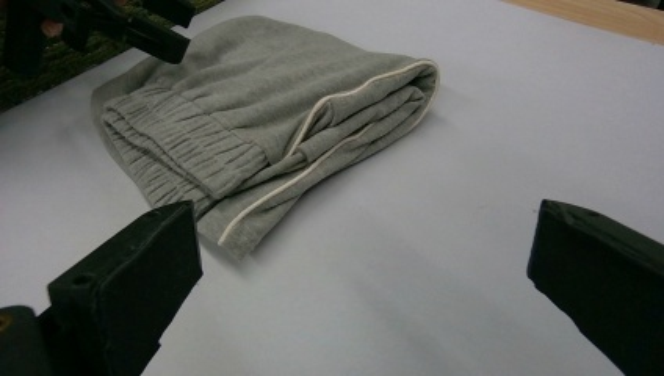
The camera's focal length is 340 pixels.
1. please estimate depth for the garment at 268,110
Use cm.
24cm
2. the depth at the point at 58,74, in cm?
35cm
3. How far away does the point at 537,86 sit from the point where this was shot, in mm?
261mm
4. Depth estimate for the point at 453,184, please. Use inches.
9in
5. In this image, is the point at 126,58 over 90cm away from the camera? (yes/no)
no
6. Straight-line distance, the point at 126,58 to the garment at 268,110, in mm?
236mm
